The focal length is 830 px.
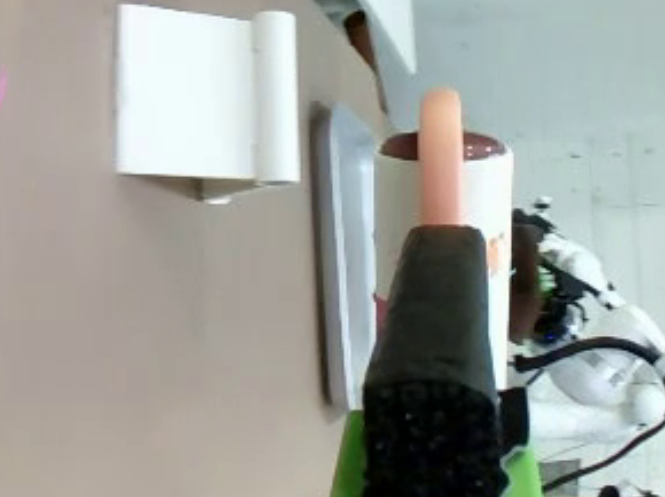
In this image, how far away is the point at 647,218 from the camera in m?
3.819

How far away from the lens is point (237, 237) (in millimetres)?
650

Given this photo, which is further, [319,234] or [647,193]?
[647,193]

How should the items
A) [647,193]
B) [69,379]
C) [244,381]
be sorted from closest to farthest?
[69,379], [244,381], [647,193]

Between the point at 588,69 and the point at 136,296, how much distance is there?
383.0 cm

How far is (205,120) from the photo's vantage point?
488 mm

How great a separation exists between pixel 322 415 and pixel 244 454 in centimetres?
23.3

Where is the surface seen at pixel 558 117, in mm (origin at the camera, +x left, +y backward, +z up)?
(-1112, -3959, 637)

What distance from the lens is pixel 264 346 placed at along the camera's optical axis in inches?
27.62

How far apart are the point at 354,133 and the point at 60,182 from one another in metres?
0.674

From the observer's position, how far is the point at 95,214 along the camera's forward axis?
440 millimetres

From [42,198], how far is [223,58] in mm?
158

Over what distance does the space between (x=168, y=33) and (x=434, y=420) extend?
0.416m

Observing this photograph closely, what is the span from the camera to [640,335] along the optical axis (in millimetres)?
1244

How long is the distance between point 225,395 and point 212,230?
12.2cm

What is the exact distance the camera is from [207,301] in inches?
23.00

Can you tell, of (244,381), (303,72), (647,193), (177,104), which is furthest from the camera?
(647,193)

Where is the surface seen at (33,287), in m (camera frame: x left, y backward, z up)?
(0.142, -0.377, -0.020)

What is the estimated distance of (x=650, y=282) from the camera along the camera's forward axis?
12.461 ft

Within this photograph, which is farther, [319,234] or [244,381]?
[319,234]

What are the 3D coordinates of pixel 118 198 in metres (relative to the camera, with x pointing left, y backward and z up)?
(0.123, -0.465, 0.028)

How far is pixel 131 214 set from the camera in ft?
1.577

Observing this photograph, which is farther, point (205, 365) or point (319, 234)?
point (319, 234)
